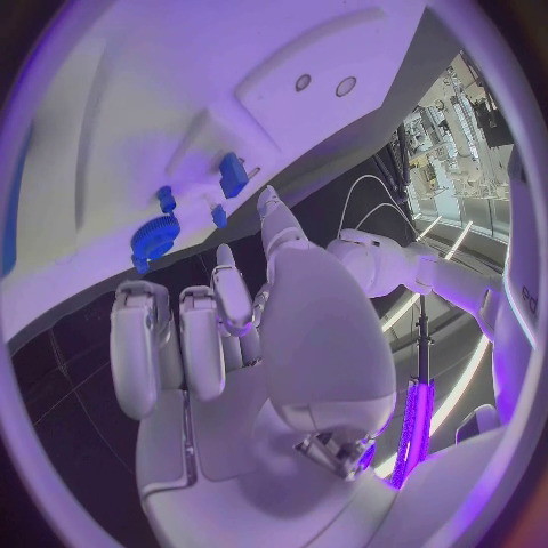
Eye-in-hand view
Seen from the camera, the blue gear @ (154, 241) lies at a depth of 13.9 centimeters.
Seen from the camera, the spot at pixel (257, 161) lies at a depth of 14.8 centimeters.
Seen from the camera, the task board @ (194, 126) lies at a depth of 7.3 centimeters.
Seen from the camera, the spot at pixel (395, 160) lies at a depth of 47.7 centimeters.
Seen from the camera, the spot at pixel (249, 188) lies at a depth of 22.0 centimeters.
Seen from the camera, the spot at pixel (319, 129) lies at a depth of 14.7 centimeters.
